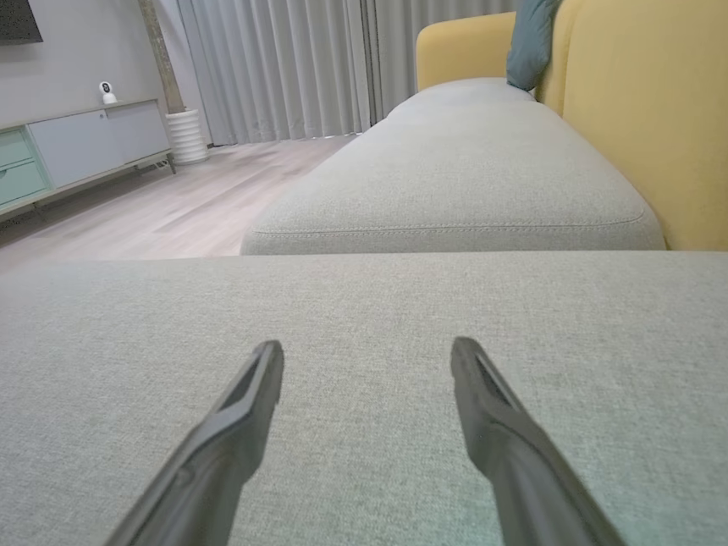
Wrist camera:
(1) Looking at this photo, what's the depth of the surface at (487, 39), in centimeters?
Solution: about 243cm
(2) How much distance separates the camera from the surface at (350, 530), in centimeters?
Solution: about 13cm
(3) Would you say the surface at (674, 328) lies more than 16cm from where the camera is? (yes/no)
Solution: yes
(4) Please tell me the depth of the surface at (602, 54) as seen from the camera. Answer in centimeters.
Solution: about 90cm
